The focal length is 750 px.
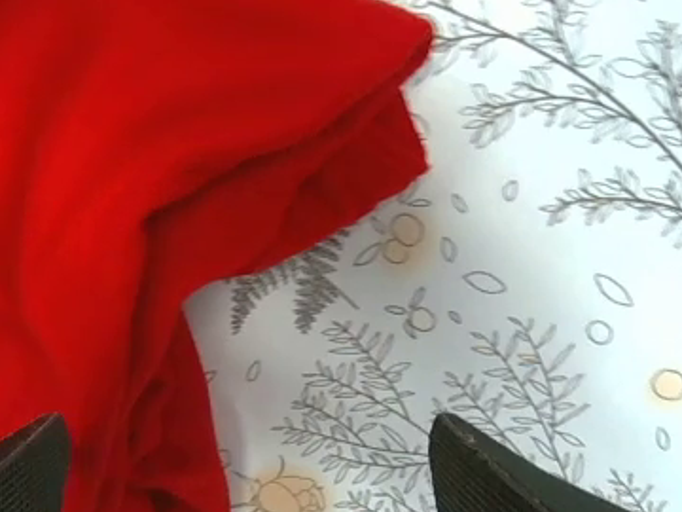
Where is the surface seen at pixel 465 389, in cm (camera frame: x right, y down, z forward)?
(3.3, 3.6, 20.3)

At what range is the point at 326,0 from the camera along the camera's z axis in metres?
0.171

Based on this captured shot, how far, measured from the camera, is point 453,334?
202 mm

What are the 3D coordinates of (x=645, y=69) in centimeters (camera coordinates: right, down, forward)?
(7.3, -4.4, 19.4)

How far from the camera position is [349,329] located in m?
0.204

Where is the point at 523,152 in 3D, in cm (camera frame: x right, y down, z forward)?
(4.5, -2.5, 19.7)

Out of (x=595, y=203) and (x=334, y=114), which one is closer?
(x=334, y=114)

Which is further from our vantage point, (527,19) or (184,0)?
(527,19)

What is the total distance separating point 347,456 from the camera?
20.7 centimetres

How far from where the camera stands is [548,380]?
201mm

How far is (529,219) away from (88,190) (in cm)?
11.0

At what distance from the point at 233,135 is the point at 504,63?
0.075m

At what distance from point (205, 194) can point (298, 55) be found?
36 mm

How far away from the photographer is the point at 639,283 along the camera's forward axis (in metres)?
0.198

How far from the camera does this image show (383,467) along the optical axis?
0.207 metres

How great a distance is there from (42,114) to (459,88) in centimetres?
10.2

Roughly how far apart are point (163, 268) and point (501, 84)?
0.315 ft

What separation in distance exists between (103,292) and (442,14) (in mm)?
109

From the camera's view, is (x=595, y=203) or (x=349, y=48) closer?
(x=349, y=48)

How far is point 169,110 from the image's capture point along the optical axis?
0.163 meters

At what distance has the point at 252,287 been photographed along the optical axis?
0.205m
